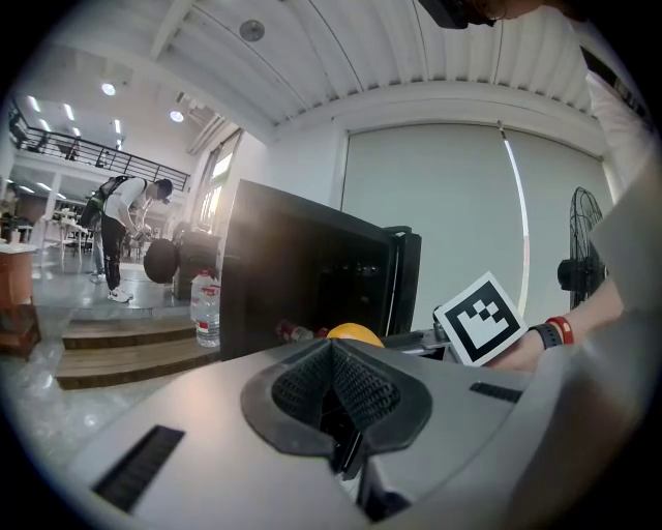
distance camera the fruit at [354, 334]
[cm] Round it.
20 cm.

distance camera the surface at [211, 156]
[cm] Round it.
471 cm.

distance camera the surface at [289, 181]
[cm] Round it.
181 cm.

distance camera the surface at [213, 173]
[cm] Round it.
416 cm.

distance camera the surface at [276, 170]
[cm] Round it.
196 cm.

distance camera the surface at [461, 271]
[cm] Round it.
113 cm.

